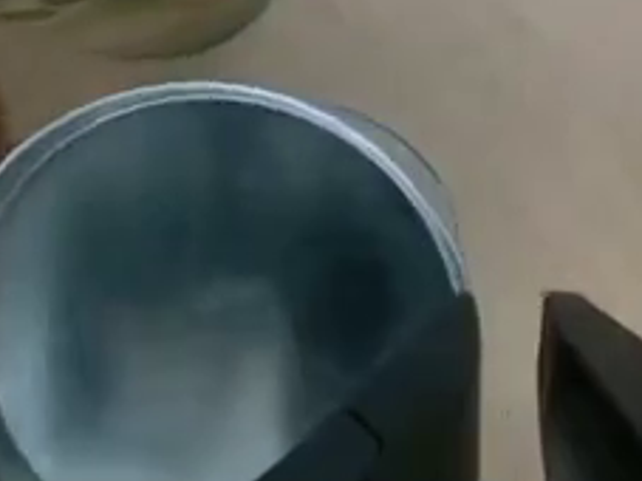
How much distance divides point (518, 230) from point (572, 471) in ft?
0.400

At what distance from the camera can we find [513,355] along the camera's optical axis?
0.211 metres

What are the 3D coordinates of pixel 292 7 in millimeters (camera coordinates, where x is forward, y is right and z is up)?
(207, -6, 53)

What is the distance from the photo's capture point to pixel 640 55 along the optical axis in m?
0.239

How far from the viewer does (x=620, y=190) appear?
0.202 meters

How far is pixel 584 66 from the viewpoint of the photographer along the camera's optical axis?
241 mm

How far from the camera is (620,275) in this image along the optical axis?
0.671 feet

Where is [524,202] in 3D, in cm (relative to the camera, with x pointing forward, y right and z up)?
(20.5, 4.7, 0.9)

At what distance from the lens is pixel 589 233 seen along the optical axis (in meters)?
0.204

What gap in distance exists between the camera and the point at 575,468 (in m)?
0.088

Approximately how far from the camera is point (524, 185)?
20.5cm

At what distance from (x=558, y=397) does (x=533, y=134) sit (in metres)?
0.120

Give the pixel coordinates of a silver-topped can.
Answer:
(196, 301)
